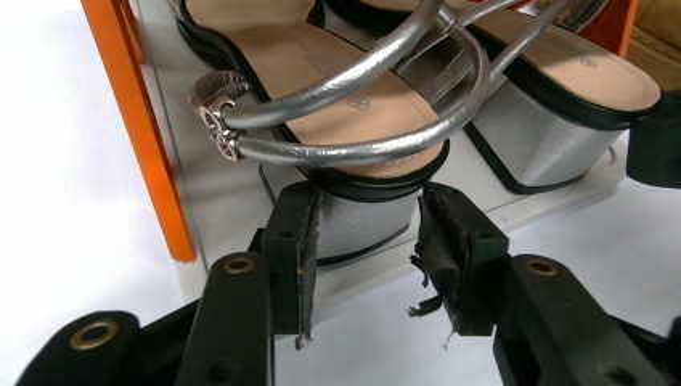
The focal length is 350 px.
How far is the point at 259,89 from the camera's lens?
0.10 m

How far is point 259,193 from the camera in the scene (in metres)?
0.14

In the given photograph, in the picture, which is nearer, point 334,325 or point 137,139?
point 137,139

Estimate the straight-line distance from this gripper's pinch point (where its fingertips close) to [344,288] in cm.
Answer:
3.4

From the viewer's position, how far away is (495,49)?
0.499ft

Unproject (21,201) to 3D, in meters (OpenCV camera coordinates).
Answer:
(-0.124, 0.003, 0.134)

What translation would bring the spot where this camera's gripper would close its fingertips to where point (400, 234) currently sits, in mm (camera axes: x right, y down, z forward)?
(15, 9, 30)

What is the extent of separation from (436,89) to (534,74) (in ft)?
0.14

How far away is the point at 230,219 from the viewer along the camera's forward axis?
136 millimetres

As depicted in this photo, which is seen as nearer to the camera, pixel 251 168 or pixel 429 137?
pixel 429 137

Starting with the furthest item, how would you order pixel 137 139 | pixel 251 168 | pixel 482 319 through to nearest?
1. pixel 251 168
2. pixel 137 139
3. pixel 482 319

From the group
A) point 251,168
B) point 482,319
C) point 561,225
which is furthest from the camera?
point 561,225

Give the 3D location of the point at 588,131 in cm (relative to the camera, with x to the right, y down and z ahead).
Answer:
(9.8, -2.5, 13.6)

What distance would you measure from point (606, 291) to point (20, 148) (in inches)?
10.48

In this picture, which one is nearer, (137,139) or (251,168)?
(137,139)

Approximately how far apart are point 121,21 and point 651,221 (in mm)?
256

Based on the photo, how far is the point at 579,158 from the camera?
0.15 m

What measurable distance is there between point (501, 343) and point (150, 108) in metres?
0.12

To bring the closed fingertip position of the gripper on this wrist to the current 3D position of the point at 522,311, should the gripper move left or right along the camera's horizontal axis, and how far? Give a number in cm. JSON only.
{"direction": "right", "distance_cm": 2.2}

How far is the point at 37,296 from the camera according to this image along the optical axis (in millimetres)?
118

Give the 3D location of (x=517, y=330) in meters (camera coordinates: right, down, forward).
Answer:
(0.033, 0.026, 0.065)

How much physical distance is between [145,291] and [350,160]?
98 mm

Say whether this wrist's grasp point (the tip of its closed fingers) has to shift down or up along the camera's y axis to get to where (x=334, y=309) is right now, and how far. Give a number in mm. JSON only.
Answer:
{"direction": "down", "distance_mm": 37}

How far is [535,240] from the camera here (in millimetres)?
168

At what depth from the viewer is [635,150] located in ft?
0.43

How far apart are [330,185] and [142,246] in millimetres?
90

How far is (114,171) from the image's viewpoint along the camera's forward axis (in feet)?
0.49
